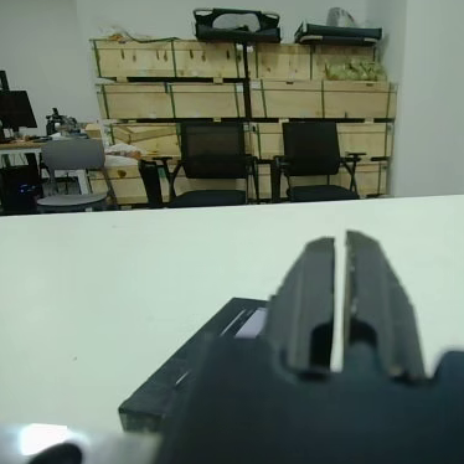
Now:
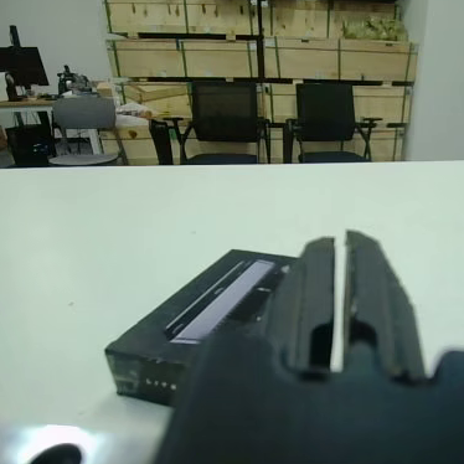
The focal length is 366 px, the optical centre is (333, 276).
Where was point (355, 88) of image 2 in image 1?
[339, 125]
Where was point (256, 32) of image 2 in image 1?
[242, 75]
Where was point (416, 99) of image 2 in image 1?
[397, 135]
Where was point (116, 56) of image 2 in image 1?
[105, 99]
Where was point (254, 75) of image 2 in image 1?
[241, 114]
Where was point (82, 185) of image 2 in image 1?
[77, 231]
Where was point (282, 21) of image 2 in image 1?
[267, 65]
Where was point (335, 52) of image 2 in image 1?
[319, 93]
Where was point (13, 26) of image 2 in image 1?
[2, 71]
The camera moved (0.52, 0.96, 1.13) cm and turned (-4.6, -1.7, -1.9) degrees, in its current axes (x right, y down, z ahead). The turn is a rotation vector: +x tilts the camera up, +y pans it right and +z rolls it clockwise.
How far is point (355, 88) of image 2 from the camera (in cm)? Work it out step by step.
Match in image 1: (339, 125)
Lens distortion: small
With the camera's turn undone = (339, 125) rotated by (4.6, 1.7, 1.9) degrees = (356, 90)
Shift in y = 90 - 88 = 2 px, too small to triangulate
Depth by eye ≈ 260.4 cm
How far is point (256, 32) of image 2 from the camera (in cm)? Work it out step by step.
Match in image 1: (242, 75)
Lens distortion: small
With the camera's turn undone = (242, 75) rotated by (4.6, 1.7, 1.9) degrees = (257, 34)
Shift in y = 34 - 32 = 2 px, too small to triangulate
Depth by eye ≈ 254.2 cm
